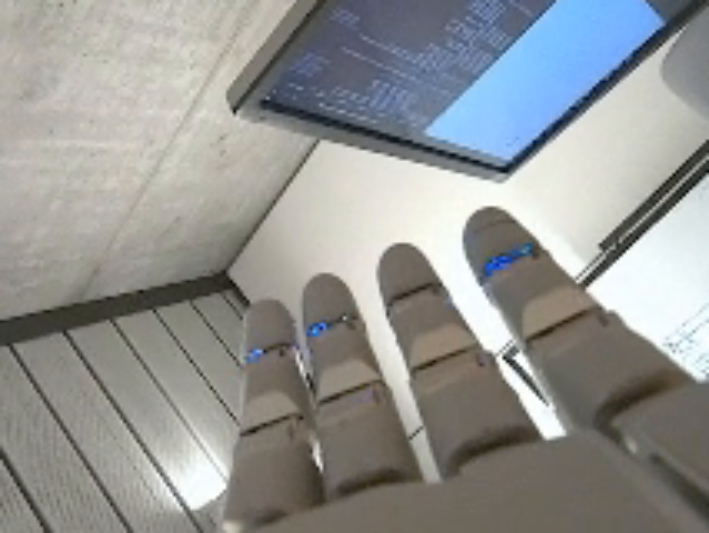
Query: How far away from the viewer does pixel [247, 101] sit?
Result: 67 centimeters
Query: Estimate depth: pixel [88, 61].
Result: 151 centimeters
Query: Tell me which of pixel [381, 198] and pixel [18, 11] is more distant from the lens.
Result: pixel [381, 198]
Query: Which has the larger distance to the camera, pixel [504, 138] or pixel [148, 468]?
Result: pixel [148, 468]
Query: depth from camera for pixel [88, 284]
Result: 213 centimeters
